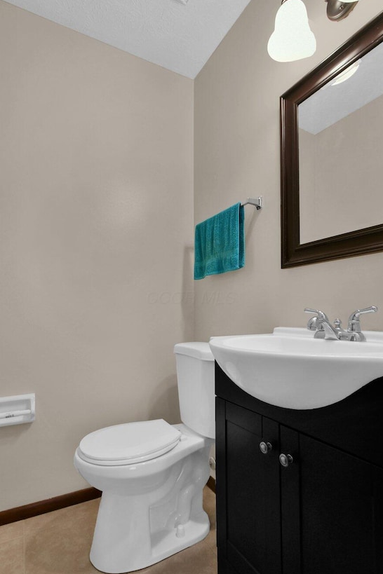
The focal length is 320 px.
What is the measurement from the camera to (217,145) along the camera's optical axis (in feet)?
6.14

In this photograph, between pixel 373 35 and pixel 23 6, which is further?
pixel 23 6

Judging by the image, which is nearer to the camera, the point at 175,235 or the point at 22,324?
the point at 22,324

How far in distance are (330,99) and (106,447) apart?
1.56 meters

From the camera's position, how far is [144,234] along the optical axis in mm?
1913

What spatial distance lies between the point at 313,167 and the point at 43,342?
147cm

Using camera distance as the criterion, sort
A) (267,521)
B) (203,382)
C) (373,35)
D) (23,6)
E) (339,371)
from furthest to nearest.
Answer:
(23,6)
(203,382)
(373,35)
(267,521)
(339,371)

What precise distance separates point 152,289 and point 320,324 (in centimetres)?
109

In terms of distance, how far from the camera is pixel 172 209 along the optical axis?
2022 millimetres

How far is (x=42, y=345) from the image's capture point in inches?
63.6

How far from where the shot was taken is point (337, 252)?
3.71ft

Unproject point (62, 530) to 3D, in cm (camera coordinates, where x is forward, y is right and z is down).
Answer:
(142, -59, 110)

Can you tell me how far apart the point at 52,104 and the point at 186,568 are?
87.7 inches

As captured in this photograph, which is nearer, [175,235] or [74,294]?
[74,294]

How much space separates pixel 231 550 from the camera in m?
0.99

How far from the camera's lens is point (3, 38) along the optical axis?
64.4 inches

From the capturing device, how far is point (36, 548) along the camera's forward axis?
1.31 meters

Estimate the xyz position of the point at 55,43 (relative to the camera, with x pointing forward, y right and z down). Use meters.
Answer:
(1.76, -0.73, -1.30)

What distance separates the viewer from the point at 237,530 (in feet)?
3.15

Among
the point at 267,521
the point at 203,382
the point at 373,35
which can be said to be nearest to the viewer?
the point at 267,521

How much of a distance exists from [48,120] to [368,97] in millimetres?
1487

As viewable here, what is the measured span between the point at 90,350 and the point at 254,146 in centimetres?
133

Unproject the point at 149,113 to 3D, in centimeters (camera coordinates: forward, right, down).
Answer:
(199, -26, -105)
